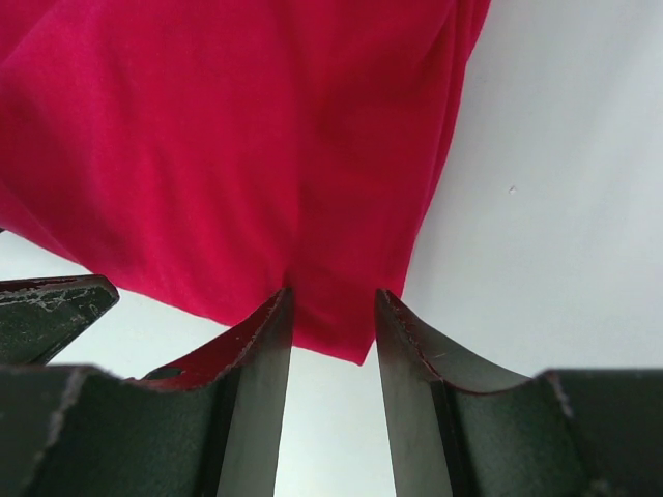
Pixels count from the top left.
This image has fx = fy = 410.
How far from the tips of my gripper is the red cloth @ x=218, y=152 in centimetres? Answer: 6.7 cm
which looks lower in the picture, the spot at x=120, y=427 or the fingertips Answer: the spot at x=120, y=427
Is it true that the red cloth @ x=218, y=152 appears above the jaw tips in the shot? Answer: yes
